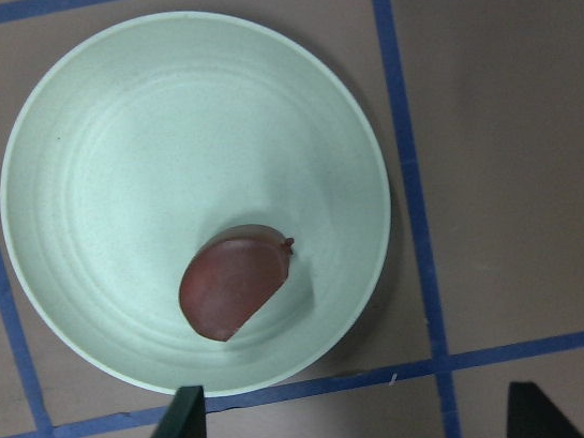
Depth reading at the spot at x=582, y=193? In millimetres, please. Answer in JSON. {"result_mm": 273}
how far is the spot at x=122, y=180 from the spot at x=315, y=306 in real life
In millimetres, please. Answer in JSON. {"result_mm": 128}
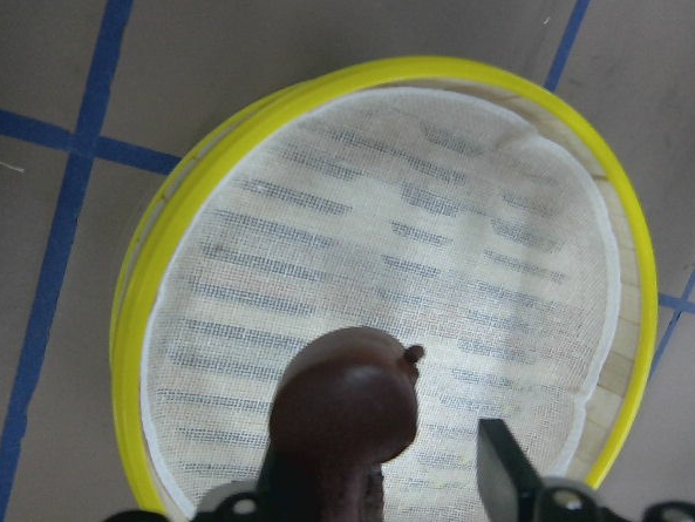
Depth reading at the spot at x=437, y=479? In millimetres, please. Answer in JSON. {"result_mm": 261}
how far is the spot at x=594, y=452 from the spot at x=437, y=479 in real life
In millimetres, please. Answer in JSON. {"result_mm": 74}
